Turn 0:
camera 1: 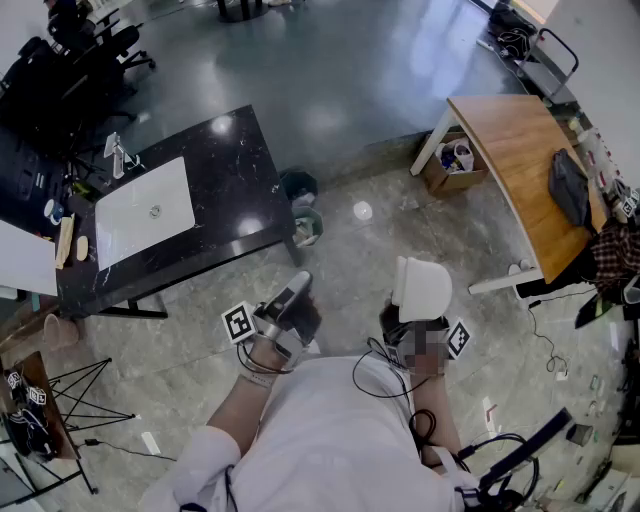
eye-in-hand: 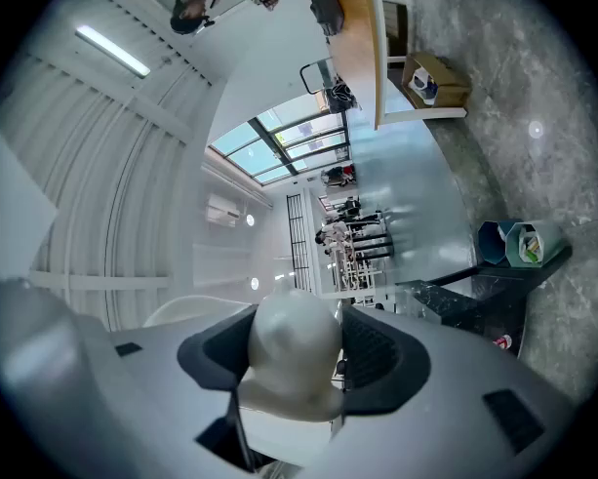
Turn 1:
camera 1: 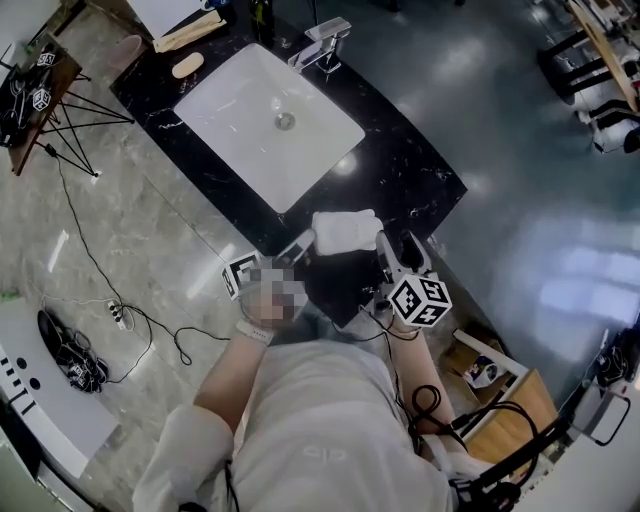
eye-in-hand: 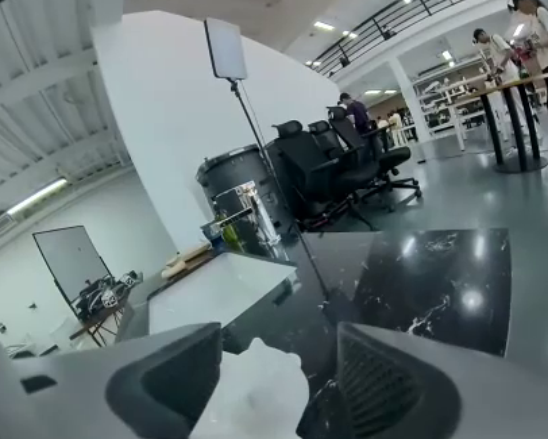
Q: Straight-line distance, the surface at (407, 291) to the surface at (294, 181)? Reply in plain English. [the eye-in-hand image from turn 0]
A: About 6.68 m.
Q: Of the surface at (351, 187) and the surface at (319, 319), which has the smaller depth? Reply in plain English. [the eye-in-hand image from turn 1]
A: I'd say the surface at (319, 319).
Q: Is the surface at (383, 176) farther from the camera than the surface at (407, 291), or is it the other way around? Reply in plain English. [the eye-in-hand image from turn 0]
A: The surface at (383, 176) is more distant.
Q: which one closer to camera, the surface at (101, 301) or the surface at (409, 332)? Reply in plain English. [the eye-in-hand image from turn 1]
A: Looks like the surface at (409, 332).
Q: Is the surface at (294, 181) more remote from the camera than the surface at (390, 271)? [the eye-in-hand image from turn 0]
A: yep
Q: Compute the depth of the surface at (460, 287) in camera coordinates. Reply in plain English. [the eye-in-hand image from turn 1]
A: It's 0.15 m away.
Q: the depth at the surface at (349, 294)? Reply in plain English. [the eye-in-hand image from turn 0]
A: Roughly 6.24 m from the viewpoint.
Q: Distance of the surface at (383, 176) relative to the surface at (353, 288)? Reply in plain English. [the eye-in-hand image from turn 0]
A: They're about 5.48 m apart.
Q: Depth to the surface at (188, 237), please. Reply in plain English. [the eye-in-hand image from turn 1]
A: Depth: 1.39 m.
